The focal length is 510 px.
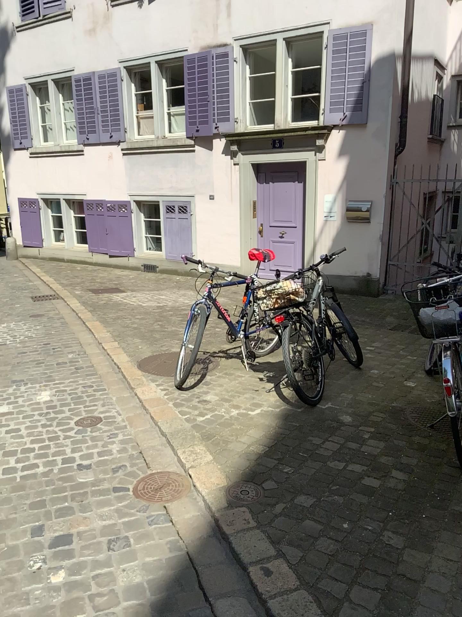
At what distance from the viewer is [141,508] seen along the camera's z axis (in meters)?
2.46

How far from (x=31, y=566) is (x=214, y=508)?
81cm

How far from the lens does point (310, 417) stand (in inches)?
135

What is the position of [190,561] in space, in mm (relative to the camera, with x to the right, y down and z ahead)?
(-171, 1037, 2098)

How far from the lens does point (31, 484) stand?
8.79ft

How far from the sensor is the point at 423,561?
2055 mm

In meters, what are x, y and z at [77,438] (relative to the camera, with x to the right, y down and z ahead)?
(-0.96, 0.82, 3.19)

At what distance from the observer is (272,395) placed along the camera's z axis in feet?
12.3

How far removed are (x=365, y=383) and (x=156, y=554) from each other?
98.1 inches

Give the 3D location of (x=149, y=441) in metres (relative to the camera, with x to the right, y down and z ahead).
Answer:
(-0.50, 0.81, 3.12)

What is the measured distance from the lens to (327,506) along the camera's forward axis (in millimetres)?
2408

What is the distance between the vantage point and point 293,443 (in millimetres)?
3029

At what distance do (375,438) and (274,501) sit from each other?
0.98 metres

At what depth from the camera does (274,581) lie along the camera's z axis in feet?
6.34

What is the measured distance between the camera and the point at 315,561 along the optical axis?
6.66 feet

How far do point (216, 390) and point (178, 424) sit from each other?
595 millimetres
